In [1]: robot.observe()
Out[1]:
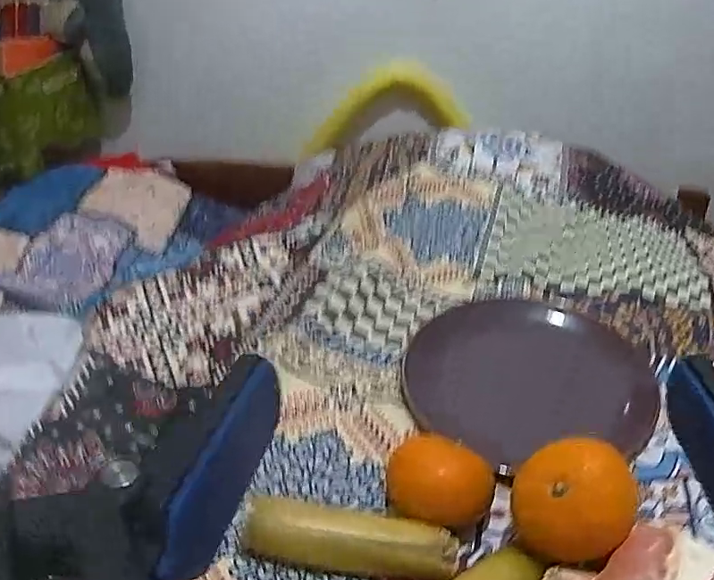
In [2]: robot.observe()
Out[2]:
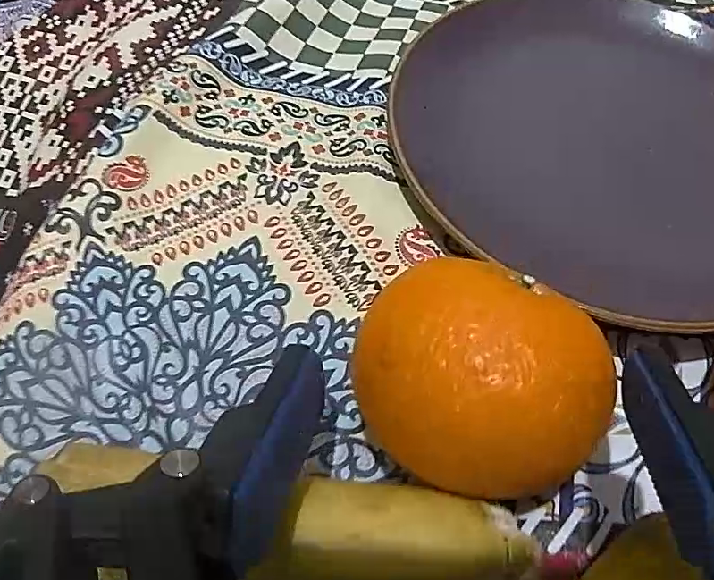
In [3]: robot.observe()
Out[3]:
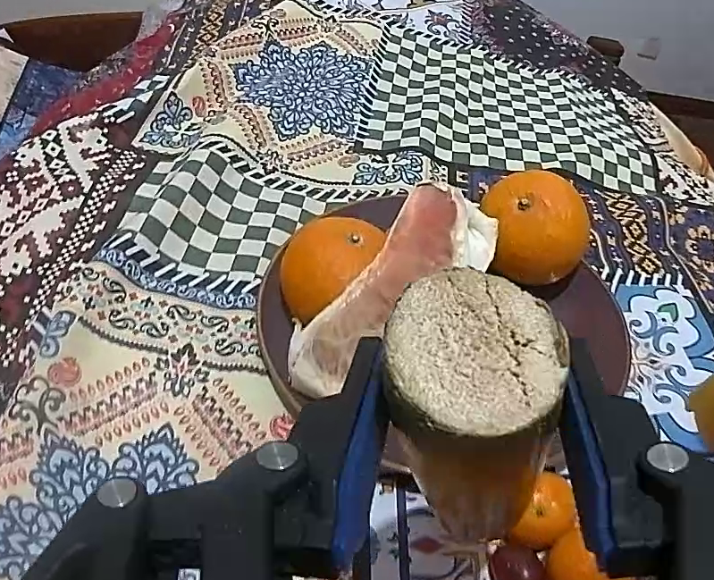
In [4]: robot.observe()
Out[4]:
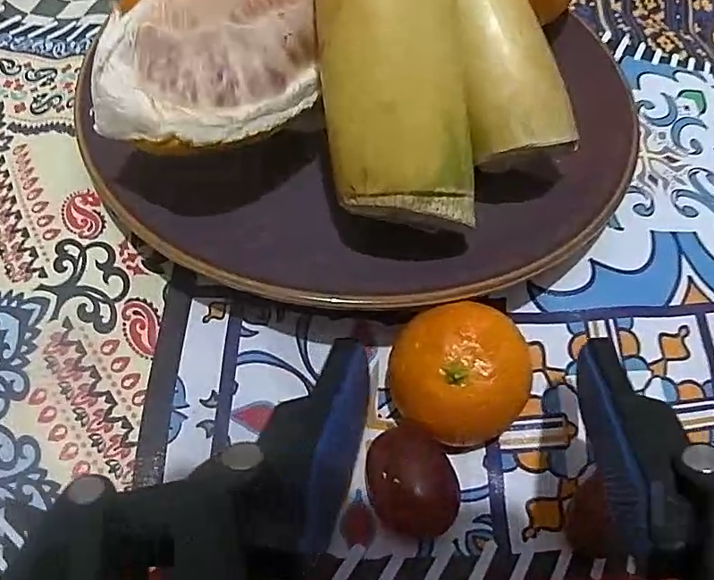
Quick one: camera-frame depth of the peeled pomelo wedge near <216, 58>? 4.9 inches
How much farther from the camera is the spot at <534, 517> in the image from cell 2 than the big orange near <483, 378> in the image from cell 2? 0.9 inches
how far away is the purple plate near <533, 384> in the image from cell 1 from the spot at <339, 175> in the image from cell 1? 19.5 inches
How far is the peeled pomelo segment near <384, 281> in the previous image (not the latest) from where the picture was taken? 9.4 inches
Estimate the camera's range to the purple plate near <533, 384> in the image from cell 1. 15.9 inches
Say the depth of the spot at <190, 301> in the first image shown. 18.8 inches
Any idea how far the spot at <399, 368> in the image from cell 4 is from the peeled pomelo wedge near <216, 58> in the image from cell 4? 3.4 inches
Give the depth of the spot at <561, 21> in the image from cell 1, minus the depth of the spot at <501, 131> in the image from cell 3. 35.2 inches
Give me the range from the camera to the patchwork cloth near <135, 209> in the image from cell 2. 7.1 inches
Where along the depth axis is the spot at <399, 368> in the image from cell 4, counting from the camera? 4.8 inches
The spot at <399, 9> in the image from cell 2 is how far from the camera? 10.6 inches
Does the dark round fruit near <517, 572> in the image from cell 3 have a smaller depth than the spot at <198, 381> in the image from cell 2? no
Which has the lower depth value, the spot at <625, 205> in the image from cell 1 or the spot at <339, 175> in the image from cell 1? the spot at <625, 205> in the image from cell 1
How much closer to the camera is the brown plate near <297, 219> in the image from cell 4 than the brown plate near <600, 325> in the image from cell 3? 5.2 inches
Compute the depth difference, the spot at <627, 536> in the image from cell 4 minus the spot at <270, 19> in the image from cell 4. -2.4 inches
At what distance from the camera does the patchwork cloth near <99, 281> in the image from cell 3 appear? 10.2 inches
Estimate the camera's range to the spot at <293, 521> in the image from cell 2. 4.2 inches
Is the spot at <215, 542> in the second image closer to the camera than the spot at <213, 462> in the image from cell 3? yes
